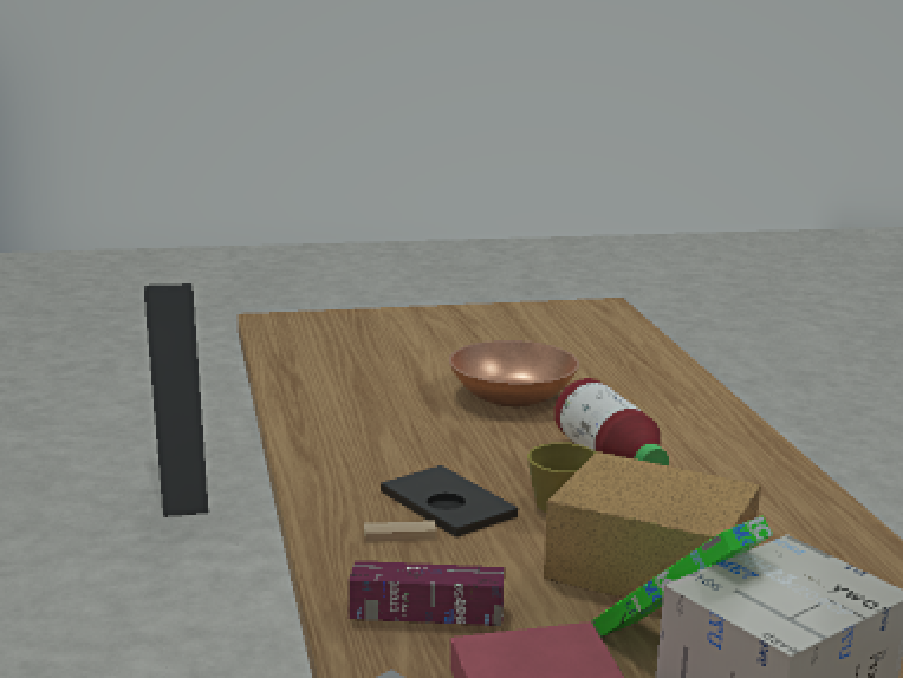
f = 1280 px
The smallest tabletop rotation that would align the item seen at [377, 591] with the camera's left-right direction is 5 deg.
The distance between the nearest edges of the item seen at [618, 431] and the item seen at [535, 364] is 6 cm.
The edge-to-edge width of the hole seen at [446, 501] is 3 cm.
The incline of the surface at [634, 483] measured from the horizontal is 0 deg.
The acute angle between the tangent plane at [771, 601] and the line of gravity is 90 deg.
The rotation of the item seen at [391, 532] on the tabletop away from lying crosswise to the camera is 5 deg.
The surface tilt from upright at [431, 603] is 0 deg.
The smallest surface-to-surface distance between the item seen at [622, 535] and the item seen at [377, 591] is 5 cm.
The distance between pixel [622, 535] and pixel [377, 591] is 19 cm.
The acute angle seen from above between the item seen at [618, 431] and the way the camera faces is 22 deg.
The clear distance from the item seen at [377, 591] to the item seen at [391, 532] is 10 cm.
